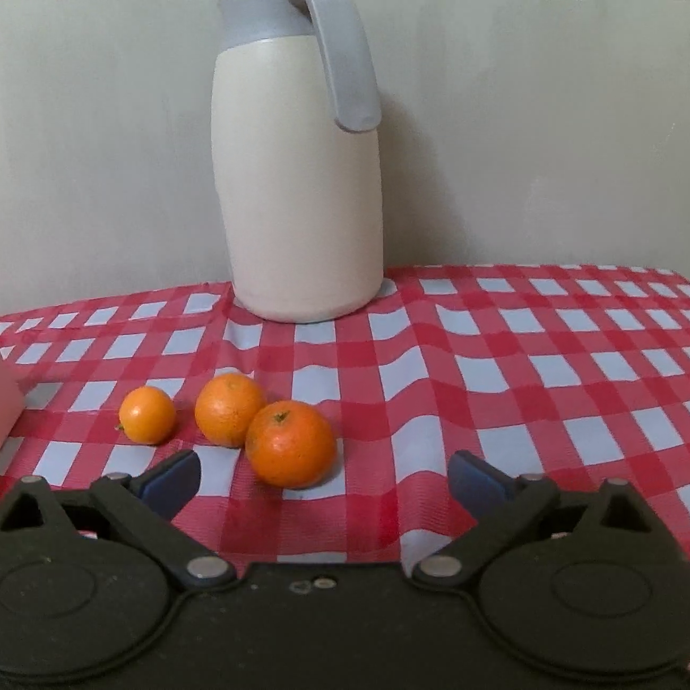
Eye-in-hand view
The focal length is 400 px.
farther one between the small fruit at (289,446) and the cream thermos jug - The cream thermos jug
the small fruit at (289,446) - width - 4.0cm
